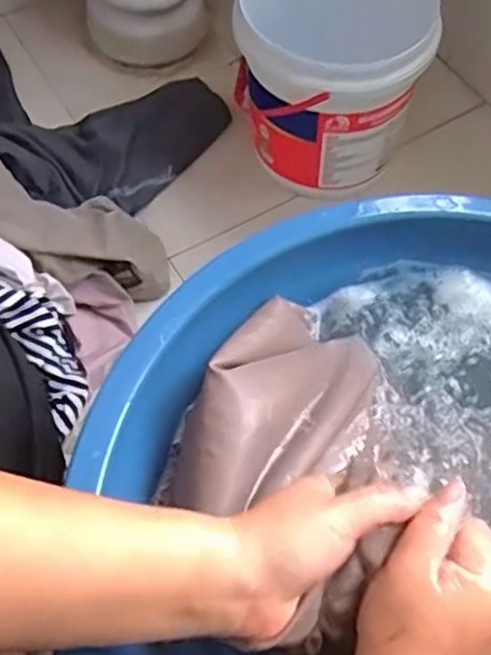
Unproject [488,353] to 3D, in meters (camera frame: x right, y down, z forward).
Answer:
(0.185, 0.020, 0.506)

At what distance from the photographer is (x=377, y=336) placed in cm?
51.5

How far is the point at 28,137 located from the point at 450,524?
2.970 feet

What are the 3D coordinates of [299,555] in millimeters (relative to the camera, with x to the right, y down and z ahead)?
(26, 110, 325)

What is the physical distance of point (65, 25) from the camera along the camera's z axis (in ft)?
4.114

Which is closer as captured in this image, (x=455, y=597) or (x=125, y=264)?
(x=455, y=597)

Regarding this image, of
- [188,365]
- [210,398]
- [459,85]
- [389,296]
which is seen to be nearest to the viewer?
[210,398]

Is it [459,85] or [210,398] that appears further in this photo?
[459,85]

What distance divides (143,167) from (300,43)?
32.6 centimetres

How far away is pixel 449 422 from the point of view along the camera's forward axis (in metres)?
0.485

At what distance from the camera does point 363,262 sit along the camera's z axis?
1.708ft

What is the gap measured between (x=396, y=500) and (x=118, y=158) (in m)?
0.803

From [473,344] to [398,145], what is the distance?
2.136 ft

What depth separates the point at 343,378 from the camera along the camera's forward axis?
1.536 feet

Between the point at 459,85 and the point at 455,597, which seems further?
the point at 459,85

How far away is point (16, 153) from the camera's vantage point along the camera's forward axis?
102.4 cm

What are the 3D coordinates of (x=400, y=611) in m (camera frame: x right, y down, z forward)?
(0.075, 0.137, 0.323)

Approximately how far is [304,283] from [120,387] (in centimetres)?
16.4

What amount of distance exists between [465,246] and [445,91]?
695mm

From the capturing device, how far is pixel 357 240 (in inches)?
19.95

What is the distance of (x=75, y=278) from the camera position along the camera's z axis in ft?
2.933

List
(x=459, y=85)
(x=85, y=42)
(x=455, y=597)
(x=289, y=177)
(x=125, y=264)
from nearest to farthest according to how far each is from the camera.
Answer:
(x=455, y=597) < (x=125, y=264) < (x=289, y=177) < (x=459, y=85) < (x=85, y=42)

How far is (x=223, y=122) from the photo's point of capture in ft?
3.627
